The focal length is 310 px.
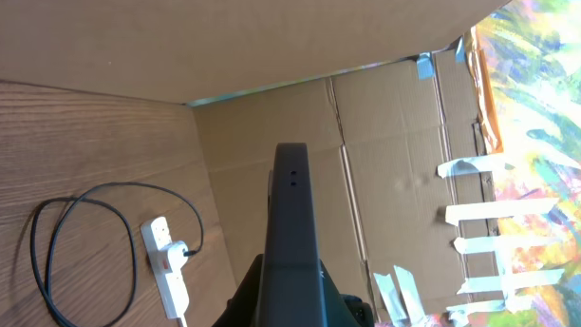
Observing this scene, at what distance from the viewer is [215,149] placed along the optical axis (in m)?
0.990

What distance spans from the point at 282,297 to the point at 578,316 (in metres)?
1.340

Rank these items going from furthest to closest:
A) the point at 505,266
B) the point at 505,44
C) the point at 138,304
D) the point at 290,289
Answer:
1. the point at 505,266
2. the point at 505,44
3. the point at 138,304
4. the point at 290,289

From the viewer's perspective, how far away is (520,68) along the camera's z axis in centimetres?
86.2

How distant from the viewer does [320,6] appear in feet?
1.280

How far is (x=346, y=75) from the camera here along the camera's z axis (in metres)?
0.911

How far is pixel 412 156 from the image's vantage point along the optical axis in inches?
36.47

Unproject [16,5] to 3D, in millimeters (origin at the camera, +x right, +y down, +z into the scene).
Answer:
(-227, -131, 256)

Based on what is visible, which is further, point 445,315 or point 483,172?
point 445,315

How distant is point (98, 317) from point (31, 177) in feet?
0.742

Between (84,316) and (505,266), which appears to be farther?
(505,266)

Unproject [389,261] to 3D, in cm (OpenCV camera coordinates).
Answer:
(31.7, 31.4, 98.2)

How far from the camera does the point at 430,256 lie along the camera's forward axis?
0.967 meters

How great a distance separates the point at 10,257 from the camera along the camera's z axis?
36.2 centimetres

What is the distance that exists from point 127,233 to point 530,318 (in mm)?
1193

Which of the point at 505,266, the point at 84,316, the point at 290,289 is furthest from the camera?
the point at 505,266

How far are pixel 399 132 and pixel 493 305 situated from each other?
0.637m

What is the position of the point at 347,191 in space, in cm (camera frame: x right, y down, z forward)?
(17.9, 8.7, 96.2)

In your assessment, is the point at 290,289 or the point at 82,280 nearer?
the point at 290,289

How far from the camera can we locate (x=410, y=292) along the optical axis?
0.991 metres

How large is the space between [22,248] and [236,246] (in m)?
0.692

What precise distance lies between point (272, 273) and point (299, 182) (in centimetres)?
3.7

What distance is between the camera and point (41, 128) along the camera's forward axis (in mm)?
434
